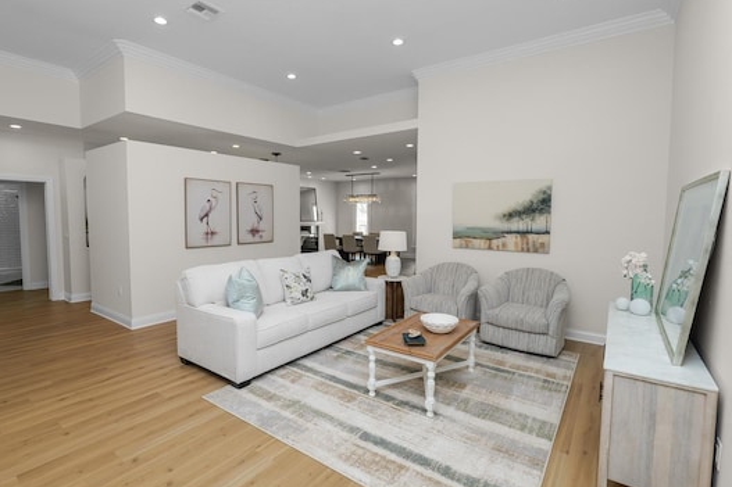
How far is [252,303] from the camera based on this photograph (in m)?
3.33

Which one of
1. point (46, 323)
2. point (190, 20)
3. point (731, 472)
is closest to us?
point (731, 472)

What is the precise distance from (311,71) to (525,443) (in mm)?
4907

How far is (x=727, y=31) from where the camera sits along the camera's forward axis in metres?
2.06

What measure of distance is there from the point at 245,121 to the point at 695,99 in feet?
17.1

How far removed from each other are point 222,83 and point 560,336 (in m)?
5.38

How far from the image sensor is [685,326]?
1935 millimetres

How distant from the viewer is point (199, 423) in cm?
254

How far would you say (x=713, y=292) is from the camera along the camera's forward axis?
6.76ft

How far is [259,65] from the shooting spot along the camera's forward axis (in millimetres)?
4988

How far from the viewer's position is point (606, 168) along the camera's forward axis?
164 inches

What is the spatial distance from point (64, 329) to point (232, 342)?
306 cm

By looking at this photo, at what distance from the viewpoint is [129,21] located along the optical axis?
3763 mm

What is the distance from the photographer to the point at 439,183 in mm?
5132

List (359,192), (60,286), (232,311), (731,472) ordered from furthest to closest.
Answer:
(359,192) > (60,286) > (232,311) > (731,472)

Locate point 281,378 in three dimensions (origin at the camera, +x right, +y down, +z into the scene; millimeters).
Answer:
(-743, 1169, 3257)

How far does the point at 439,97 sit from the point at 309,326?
11.3ft

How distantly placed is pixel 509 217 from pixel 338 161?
15.1ft

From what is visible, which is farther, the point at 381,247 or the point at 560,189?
the point at 381,247

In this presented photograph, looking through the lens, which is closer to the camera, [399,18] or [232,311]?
[232,311]

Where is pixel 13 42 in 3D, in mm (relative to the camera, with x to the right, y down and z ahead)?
(-4093, -2334, 4142)

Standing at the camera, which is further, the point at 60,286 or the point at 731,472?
the point at 60,286

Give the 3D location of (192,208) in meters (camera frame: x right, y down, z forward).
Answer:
(-2.46, -0.49, 5.20)
